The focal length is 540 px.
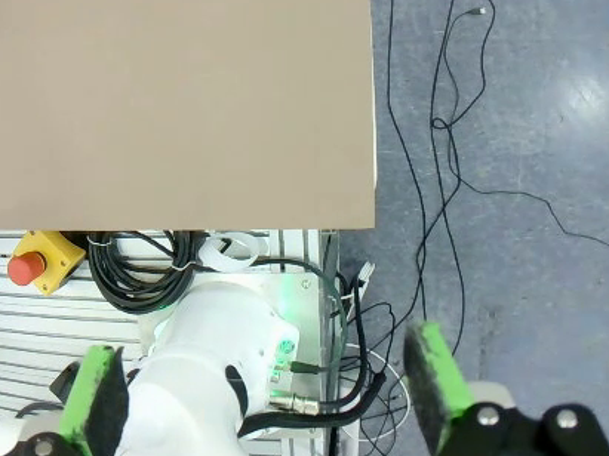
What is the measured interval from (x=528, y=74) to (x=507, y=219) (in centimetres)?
38.1

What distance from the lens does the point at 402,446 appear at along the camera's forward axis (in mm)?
1478

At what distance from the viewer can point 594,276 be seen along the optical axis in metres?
1.354

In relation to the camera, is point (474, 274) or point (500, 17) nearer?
point (500, 17)

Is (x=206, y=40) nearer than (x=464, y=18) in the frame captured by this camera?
Yes

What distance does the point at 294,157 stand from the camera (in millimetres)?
477

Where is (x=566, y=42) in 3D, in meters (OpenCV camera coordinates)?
(0.688, -0.471, 1.214)

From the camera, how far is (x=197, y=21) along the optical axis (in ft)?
1.482

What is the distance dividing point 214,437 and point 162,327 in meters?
0.289

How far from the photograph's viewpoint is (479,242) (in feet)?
4.469

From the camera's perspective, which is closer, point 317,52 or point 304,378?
point 317,52

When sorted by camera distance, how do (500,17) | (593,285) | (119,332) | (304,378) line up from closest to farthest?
1. (304,378)
2. (119,332)
3. (500,17)
4. (593,285)

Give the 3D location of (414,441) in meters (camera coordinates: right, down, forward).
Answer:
(0.327, 0.632, 1.473)

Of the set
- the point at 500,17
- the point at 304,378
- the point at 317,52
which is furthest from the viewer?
the point at 500,17

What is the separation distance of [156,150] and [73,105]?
3.90 inches

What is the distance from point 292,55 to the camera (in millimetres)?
453

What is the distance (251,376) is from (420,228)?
0.920 metres

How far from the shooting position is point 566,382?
4.717 ft

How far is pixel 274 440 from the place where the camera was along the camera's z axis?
0.698m

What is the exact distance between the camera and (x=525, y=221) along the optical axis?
4.386ft

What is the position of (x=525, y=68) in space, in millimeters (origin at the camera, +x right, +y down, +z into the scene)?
(568, -398, 1243)

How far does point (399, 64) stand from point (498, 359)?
0.861 meters

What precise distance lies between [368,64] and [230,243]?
274 mm
